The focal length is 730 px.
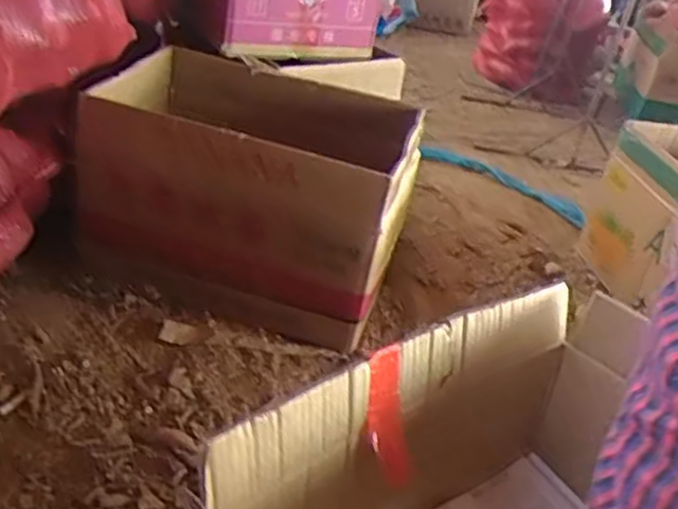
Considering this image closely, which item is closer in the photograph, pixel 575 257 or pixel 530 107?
pixel 575 257

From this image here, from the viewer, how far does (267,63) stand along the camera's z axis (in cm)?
115.0

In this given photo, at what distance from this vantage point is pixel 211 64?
1125 mm

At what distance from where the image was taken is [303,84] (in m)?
1.148

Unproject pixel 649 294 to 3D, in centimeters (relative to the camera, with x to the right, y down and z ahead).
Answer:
(50.4, 6.4, 117.8)

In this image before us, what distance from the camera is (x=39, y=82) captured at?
0.900 metres

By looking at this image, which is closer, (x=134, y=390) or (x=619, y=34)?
(x=134, y=390)

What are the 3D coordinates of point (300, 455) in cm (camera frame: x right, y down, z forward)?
(-2.9, 15.3, 55.2)

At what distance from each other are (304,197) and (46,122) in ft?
1.134

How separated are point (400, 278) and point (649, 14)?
1.584 m

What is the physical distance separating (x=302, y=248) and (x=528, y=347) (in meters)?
0.352

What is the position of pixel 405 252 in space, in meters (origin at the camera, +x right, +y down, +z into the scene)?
(0.117, -0.003, 1.279)

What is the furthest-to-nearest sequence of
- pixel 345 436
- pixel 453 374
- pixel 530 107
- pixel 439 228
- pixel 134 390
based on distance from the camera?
pixel 530 107
pixel 439 228
pixel 134 390
pixel 453 374
pixel 345 436

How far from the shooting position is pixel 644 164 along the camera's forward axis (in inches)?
50.30

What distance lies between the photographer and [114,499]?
0.733 m

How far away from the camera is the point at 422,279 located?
4.053ft

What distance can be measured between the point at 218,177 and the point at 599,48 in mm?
1798

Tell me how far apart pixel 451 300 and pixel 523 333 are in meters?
0.504

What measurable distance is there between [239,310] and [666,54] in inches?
68.19

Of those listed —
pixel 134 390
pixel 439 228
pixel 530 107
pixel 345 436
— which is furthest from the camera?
pixel 530 107

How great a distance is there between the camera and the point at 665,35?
86.35 inches

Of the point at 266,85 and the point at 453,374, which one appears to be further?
the point at 266,85

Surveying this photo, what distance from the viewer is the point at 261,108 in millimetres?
1187
